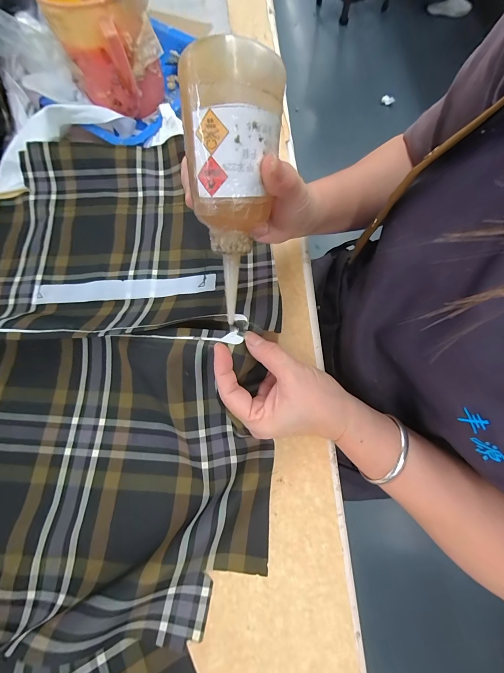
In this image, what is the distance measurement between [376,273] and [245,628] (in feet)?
1.000

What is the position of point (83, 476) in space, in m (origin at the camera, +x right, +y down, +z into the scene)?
(-0.157, 0.131, 0.267)

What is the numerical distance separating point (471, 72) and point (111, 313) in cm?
37.7

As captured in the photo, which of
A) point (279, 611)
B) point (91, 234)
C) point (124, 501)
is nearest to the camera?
point (279, 611)

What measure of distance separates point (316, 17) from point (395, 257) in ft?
8.297

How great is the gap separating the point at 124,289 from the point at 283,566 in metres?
0.311

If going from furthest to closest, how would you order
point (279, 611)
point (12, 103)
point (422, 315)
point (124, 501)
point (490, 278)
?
point (12, 103)
point (124, 501)
point (279, 611)
point (422, 315)
point (490, 278)

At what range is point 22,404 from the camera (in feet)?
0.953

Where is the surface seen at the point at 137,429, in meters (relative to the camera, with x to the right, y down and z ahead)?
(-0.112, 0.091, 0.280)

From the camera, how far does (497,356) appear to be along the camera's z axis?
0.170m

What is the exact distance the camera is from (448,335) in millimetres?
192

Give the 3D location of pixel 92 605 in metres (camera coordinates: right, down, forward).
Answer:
(-0.119, 0.201, 0.213)

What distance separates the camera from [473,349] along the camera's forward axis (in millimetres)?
181

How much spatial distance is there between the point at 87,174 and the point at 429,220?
1.291 ft

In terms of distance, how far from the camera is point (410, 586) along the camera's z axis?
3.719ft

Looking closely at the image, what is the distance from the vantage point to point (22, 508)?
0.258m

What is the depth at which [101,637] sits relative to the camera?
0.209 m

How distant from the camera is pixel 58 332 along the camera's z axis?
27.6cm

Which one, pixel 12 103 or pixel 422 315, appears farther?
pixel 12 103

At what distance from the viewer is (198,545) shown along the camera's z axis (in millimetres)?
229

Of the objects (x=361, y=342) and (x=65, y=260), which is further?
(x=65, y=260)

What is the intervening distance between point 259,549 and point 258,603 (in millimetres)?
36

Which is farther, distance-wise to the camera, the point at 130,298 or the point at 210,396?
the point at 130,298
